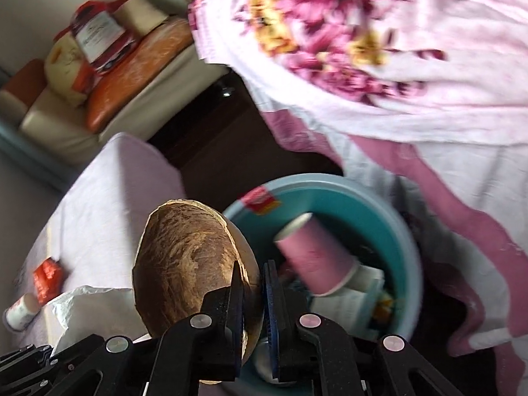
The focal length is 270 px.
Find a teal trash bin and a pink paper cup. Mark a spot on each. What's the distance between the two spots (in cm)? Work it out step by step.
Teal trash bin: pixel (366, 225), depth ~ 27.9 cm
Pink paper cup: pixel (315, 254), depth ~ 29.9 cm
Gap across the image ~ 6.4 cm
Depth gap = 29.9 - 27.9 = 2.0 cm
Total distance = sqrt(gap across the image**2 + depth gap**2) = sqrt(6.4**2 + 2.0**2) = 6.7 cm
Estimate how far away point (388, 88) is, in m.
0.188
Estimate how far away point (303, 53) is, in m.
0.268
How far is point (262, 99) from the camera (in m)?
0.539
